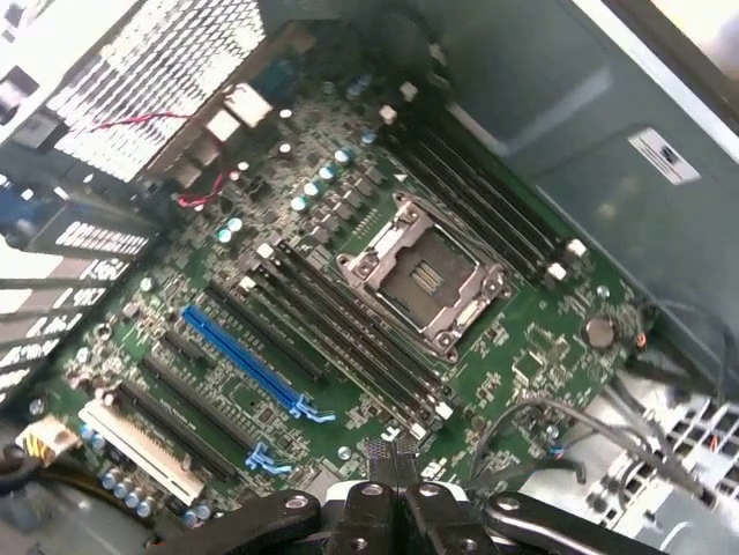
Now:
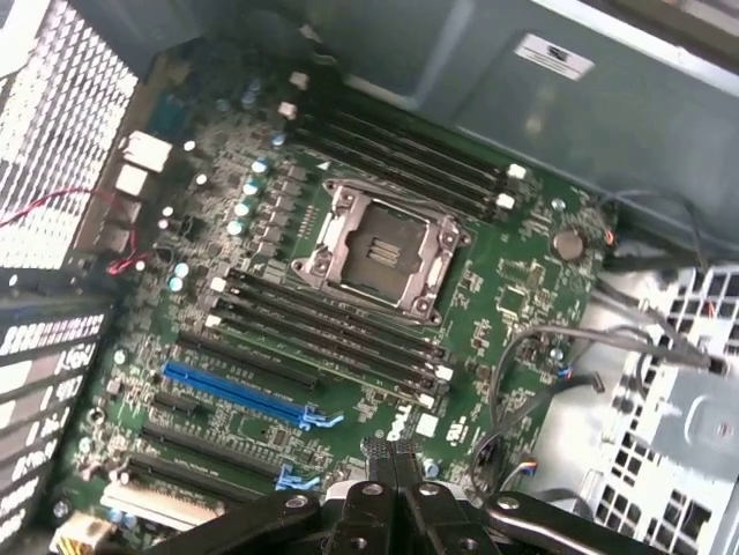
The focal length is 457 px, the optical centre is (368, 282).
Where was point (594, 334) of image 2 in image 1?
[599, 425]
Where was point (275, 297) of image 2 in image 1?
[311, 282]
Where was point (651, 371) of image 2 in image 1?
[635, 481]
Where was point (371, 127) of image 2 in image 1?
[456, 158]
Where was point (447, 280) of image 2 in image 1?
[476, 324]
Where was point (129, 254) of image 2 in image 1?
[191, 193]
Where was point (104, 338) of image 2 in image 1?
[138, 261]
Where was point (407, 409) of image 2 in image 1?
[394, 432]
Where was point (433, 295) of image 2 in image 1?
[458, 334]
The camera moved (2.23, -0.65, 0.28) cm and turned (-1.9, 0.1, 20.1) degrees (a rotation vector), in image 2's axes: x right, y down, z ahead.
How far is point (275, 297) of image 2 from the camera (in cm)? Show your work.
In image 1: (311, 282)
Lens distortion: small
With the camera's turn undone = (311, 282) rotated by (1.9, -0.1, -20.1) degrees = (311, 287)
Disparity in x = 311 - 275 = 36 px
Pixels from centre = 311 - 368 = -57 px
Depth = (focal length × move right - pixels from centre × move ahead) / disparity = (457 × 2.23 - (-57) × 0.28) / 36 = (1019.11 - (-15.96)) / 36 = 1035.07 / 36 = 28.8 cm
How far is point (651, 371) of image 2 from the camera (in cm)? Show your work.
In image 1: (635, 481)
Lens distortion: small
With the camera's turn undone = (635, 481) rotated by (1.9, -0.1, -20.1) degrees = (680, 361)
Disparity in x = 680 - 651 = 29 px
Pixels from centre = 680 - 368 = 312 px
Depth = (focal length × move right - pixels from centre × move ahead) / disparity = (457 × 2.23 - 312 × 0.28) / 29 = (1019.11 - 87.36) / 29 = 931.75 / 29 = 32.1 cm
